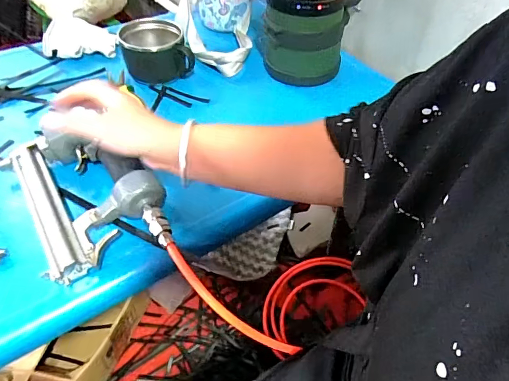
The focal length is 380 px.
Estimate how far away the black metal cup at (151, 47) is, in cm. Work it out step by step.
Edge pixels: (121, 53), (193, 53)
Physical size ≈ 13.0 cm
Apparent size = 193 − 121 = 72 px
Depth = focal length × physical size ÷ apparent size = 380 × 13.0 ÷ 72 = 68.6 cm
